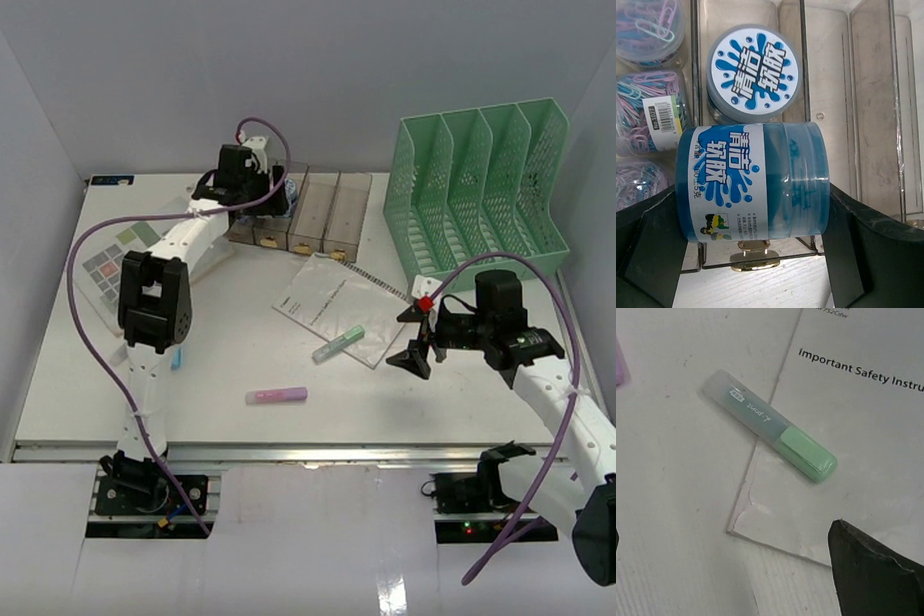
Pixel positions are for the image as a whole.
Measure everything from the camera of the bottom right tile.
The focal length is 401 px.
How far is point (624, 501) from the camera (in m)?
0.297
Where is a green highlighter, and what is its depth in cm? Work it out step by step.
Pixel: (769, 425)
Edge pixels: (711, 377), (830, 474)
Span in the image = sqrt((830 - 711)**2 + (474 - 377)**2) = 154 px
Actual span ~ 11.9 cm
Depth = focal length * actual span / span in the image = 401 * 11.9 / 154 = 31.0 cm
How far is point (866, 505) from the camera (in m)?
0.298
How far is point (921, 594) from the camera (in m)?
0.081
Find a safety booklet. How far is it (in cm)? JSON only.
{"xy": [891, 438], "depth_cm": 31.2}
